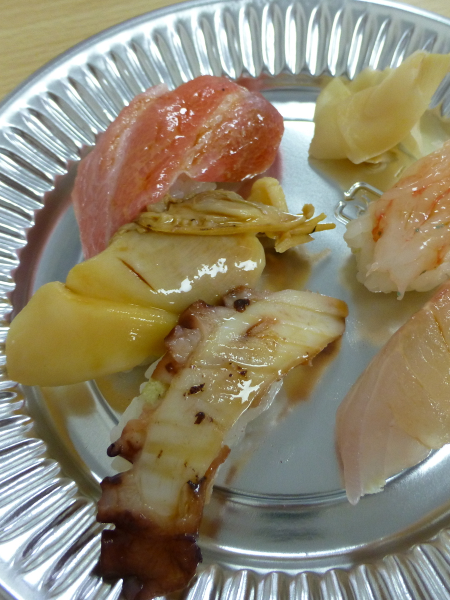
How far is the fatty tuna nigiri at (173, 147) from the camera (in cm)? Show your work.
Endpoints: (75, 213), (278, 112)
True span: about 7.6 cm
Span in the image = sqrt((278 - 75)^2 + (213 - 112)^2) = 227 px
Focal length: about 550 px
Depth = focal length * true span / span in the image = 550 * 7.6 / 227 = 18.4 cm
